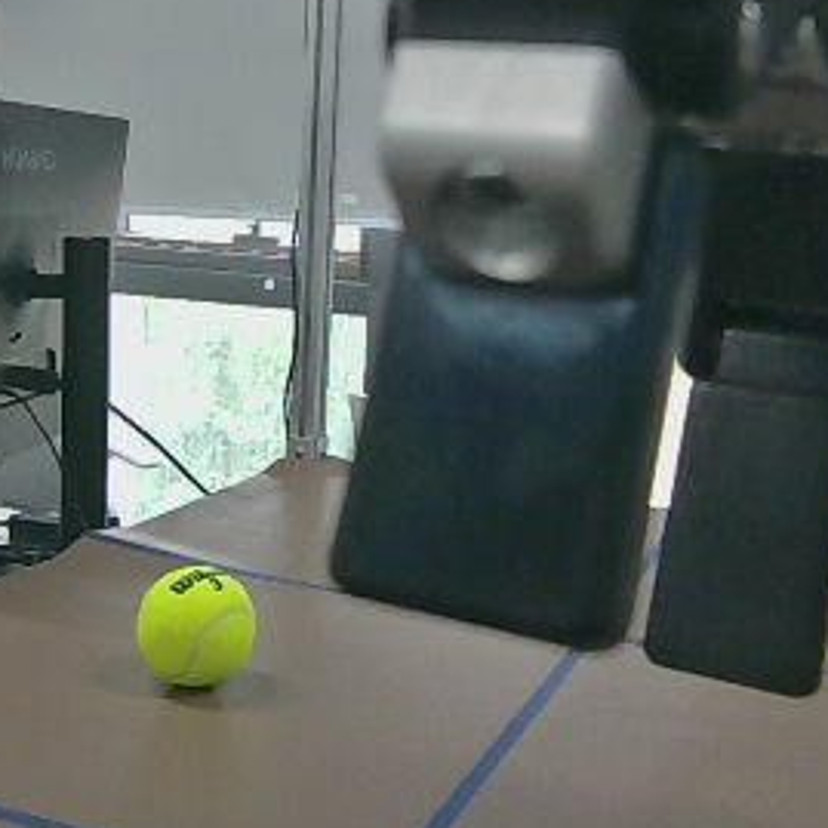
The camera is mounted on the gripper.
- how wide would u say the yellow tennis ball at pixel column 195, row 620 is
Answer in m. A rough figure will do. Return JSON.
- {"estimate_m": 0.07}
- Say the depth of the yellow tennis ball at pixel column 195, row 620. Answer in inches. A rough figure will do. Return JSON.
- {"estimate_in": 31}
